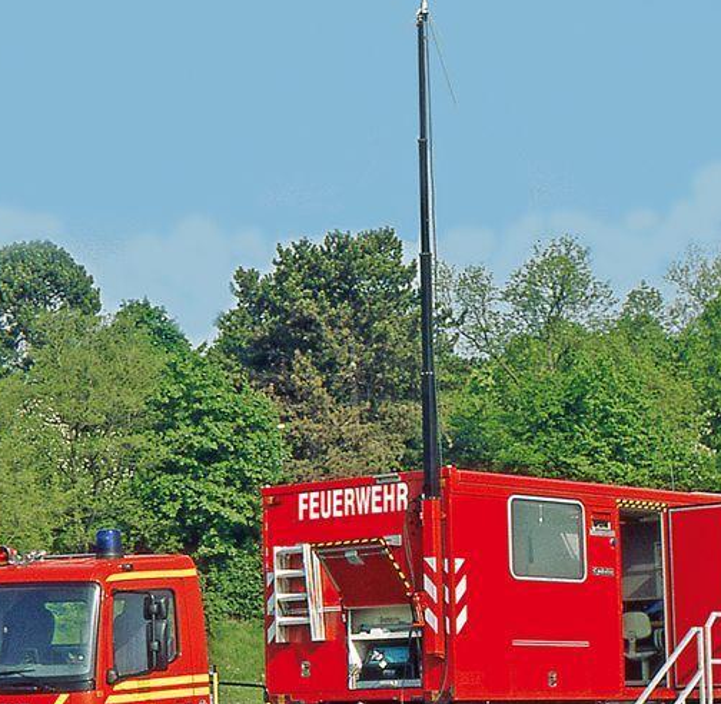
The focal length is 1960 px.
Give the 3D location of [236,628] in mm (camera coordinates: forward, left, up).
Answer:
(63366, 4022, -8994)

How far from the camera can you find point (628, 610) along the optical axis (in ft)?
75.5

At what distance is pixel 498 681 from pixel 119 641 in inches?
203

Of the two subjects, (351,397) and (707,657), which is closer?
(707,657)

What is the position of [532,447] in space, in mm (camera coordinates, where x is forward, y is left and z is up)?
(70483, -6214, -3429)

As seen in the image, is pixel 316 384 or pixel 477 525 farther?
pixel 316 384

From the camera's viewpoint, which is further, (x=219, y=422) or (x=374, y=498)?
(x=219, y=422)

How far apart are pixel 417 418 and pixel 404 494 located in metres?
58.5

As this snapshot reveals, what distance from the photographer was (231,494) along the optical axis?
72.0m

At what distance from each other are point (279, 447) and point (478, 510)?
54170 mm

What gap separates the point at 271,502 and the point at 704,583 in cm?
540

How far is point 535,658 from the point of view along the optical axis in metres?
20.4

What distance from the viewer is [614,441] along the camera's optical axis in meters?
69.9

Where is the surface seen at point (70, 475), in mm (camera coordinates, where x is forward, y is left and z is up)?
(76703, 11368, -4855)

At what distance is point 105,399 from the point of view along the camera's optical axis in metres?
79.2

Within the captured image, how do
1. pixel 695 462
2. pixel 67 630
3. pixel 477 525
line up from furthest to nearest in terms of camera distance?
pixel 695 462
pixel 477 525
pixel 67 630

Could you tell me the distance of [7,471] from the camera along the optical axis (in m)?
67.0

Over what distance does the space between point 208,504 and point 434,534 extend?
173 ft

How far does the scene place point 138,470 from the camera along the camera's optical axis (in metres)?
75.3

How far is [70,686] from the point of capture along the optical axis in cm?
1580

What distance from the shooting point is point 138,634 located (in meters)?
16.4

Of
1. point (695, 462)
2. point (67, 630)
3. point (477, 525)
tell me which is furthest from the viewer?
point (695, 462)

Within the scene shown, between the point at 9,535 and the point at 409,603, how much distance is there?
42932 millimetres
